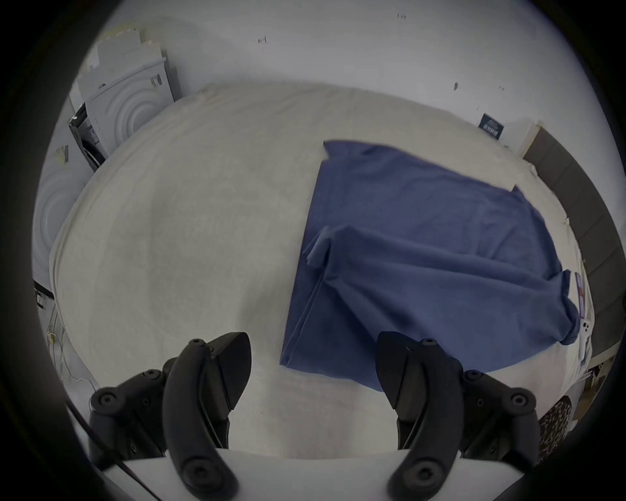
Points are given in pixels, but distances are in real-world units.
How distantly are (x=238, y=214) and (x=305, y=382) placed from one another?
0.584 ft

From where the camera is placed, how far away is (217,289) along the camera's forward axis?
0.151 meters

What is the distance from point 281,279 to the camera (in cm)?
15.8

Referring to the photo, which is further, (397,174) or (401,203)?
(397,174)

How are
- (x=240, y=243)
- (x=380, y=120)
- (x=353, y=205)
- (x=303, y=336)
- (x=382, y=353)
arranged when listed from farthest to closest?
(x=380, y=120) → (x=353, y=205) → (x=240, y=243) → (x=303, y=336) → (x=382, y=353)

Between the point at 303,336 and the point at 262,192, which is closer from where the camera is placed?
the point at 303,336

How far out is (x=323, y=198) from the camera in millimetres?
204

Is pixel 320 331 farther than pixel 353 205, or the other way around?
pixel 353 205

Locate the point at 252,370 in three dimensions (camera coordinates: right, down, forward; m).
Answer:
(-0.048, 0.093, 0.120)

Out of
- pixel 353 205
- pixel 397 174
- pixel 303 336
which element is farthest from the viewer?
pixel 397 174

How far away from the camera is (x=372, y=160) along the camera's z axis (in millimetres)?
239

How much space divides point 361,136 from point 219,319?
1.152 feet

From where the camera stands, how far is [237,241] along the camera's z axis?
0.176 metres

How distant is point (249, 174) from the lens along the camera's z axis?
0.739 ft

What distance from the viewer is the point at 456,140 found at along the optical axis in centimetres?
36.4

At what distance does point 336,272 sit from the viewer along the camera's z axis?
0.518ft

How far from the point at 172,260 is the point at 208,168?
15.6cm

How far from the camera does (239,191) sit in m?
0.210

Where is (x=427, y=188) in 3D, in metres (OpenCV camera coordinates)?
(0.168, -0.093, 0.229)

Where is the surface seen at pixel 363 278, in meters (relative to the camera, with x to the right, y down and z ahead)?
(0.043, 0.024, 0.157)

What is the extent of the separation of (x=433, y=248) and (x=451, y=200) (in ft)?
0.372

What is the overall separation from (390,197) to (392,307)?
13.7cm

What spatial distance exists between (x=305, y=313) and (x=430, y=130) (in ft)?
1.776
